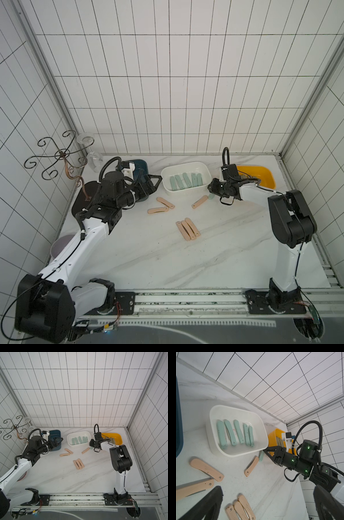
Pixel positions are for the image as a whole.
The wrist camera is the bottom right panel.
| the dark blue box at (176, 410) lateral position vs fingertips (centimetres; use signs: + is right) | -20.4 |
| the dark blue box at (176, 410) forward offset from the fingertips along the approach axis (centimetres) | 15.4 |
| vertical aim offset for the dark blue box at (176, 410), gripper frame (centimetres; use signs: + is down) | -4.1 |
